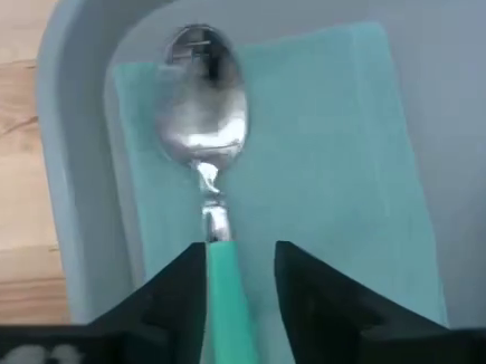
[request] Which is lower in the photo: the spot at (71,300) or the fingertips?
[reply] the spot at (71,300)
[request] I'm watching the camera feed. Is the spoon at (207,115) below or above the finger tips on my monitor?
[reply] above
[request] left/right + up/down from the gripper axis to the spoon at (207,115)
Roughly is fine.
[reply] left 1 cm / up 4 cm
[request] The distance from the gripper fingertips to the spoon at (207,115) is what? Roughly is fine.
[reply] 6 cm
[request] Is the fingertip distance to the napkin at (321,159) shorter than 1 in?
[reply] no
